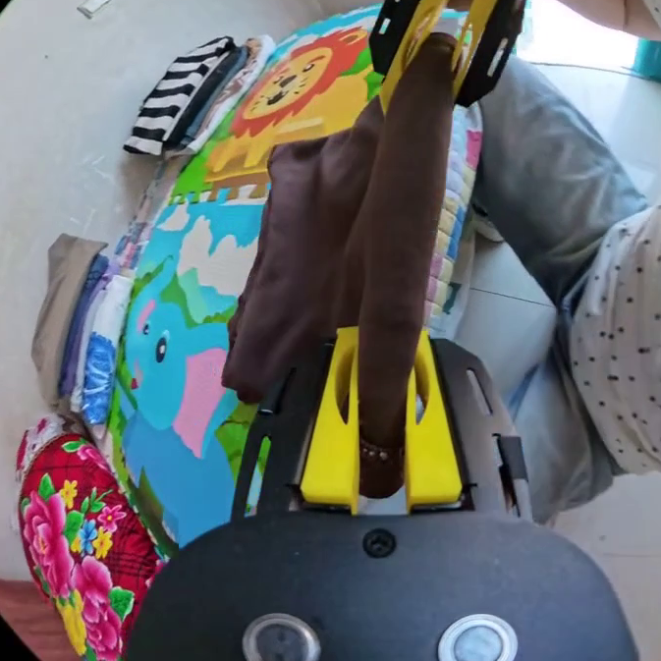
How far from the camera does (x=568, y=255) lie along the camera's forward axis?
0.38 m

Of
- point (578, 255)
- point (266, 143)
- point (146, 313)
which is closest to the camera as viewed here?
point (578, 255)

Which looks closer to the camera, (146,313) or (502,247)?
(146,313)

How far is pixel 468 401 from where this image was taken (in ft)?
0.25

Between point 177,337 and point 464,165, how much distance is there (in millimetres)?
649

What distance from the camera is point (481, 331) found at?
0.93 meters

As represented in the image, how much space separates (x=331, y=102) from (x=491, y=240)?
0.83 m

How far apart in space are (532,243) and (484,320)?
52.0 centimetres

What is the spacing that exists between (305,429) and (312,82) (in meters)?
0.79

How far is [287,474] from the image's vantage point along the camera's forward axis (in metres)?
0.07

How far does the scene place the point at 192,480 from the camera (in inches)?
17.97

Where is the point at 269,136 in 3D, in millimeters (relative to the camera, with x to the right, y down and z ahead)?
(-161, -443, 547)

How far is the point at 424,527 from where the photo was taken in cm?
4.6

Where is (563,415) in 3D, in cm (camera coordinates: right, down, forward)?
(35.2, 13.9, 31.2)

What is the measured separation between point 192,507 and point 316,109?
0.84m

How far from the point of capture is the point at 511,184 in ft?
1.40

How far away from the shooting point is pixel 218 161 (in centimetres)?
65.6

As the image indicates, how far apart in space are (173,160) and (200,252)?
71.5 centimetres

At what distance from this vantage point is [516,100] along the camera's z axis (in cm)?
31.8

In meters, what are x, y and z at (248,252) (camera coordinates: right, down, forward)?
(-0.148, -0.135, 0.476)

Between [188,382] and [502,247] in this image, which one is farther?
[502,247]

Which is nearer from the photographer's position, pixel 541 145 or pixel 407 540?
pixel 407 540

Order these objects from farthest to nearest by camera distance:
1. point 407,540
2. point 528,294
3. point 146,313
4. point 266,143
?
point 528,294 > point 146,313 > point 266,143 > point 407,540
